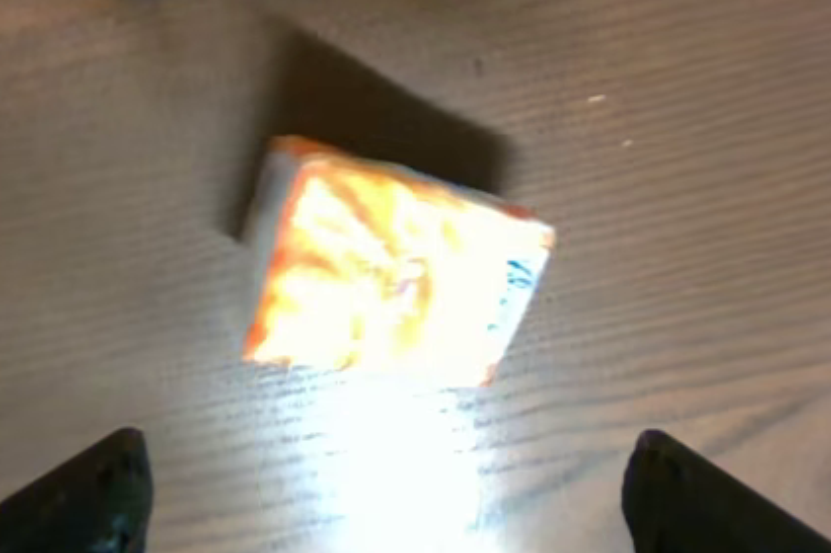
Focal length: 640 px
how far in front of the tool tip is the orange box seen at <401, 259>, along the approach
7.6 cm.
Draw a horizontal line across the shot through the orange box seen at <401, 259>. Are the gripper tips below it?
Yes.
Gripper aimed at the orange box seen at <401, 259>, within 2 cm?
Yes.
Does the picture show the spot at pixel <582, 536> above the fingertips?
No.
